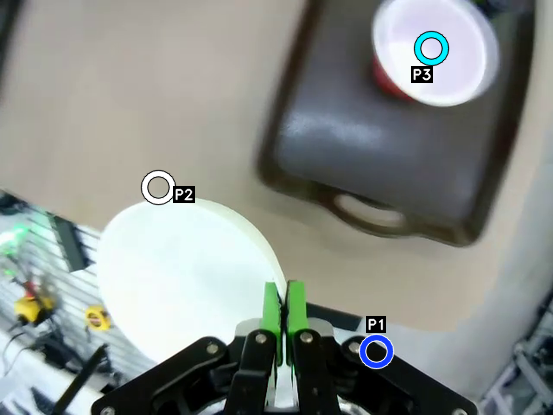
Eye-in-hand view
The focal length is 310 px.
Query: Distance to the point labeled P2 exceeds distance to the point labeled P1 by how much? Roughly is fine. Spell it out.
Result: twenty-eight centimetres
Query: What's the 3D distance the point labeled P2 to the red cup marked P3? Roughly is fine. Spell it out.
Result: thirty-four centimetres
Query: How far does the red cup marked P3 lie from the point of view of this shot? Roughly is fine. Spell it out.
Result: twenty-one centimetres
